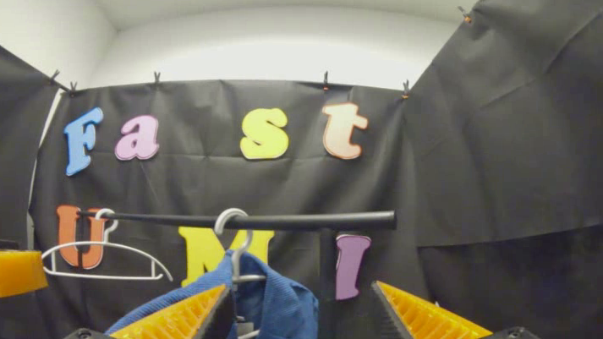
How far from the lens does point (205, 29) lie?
1.831 m

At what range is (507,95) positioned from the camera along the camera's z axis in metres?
0.495

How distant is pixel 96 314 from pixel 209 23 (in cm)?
234.9

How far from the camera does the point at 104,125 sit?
85.2 centimetres

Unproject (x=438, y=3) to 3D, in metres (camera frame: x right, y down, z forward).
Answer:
(1.212, -1.701, 1.734)

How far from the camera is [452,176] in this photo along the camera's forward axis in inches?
29.66

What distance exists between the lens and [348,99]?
116.2 cm

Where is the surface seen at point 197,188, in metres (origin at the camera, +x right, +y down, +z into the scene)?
(-0.395, 0.081, 0.968)

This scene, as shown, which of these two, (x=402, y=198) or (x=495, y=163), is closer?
(x=495, y=163)

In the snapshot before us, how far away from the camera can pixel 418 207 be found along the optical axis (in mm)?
943

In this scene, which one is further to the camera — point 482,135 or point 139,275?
point 139,275

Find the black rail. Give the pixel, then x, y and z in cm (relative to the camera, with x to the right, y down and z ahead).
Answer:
(240, 219), at (-6.9, 6.4, 29.4)

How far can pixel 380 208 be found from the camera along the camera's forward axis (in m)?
0.985

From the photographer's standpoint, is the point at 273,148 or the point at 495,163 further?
the point at 273,148

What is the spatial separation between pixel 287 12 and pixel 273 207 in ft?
6.169

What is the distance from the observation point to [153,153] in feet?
3.079

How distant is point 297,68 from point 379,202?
82.0cm

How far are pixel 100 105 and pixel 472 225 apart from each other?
4.689ft
